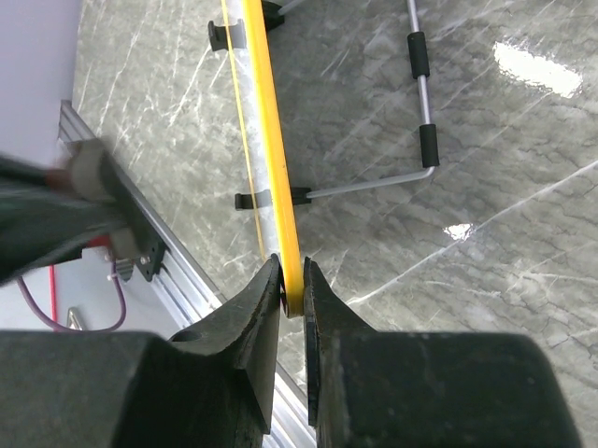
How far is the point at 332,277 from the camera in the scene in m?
0.299

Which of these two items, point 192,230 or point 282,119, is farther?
point 192,230

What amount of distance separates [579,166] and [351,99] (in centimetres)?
14.7

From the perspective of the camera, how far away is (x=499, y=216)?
213 millimetres

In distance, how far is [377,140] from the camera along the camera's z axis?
257mm

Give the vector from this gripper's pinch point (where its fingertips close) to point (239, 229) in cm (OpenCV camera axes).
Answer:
(-6.2, -1.2, 22.1)

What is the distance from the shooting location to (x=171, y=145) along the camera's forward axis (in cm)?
43.3

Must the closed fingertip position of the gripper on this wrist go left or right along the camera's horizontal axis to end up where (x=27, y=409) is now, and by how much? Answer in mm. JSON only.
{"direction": "left", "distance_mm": 18}

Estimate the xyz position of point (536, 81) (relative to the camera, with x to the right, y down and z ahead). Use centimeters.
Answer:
(12.2, -7.5, 19.3)

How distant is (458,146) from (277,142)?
153 mm

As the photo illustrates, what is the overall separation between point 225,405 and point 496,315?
8.14 inches

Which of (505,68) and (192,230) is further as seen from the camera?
(192,230)

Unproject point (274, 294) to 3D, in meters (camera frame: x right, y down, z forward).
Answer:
(-0.010, 0.023, 0.116)

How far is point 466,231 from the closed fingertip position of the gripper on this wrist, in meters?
0.130

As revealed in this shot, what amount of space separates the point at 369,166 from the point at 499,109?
0.090 m

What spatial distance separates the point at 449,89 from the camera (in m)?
0.222

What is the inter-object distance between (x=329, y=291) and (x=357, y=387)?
0.076 m

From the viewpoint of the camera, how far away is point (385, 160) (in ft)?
0.838

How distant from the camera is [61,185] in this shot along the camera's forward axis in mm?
194

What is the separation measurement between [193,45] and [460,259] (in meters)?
0.335

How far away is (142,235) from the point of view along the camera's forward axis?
0.713 ft

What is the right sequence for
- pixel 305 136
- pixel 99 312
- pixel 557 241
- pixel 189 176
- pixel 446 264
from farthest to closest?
pixel 99 312 > pixel 189 176 > pixel 305 136 > pixel 446 264 > pixel 557 241

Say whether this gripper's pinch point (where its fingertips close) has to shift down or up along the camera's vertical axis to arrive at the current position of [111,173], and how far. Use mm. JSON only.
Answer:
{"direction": "up", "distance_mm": 44}

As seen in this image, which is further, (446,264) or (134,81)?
(134,81)

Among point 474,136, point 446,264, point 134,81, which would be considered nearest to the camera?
point 474,136

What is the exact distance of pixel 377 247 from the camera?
0.882 feet

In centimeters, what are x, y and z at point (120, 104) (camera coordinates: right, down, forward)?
(-25.9, -16.5, 50.7)
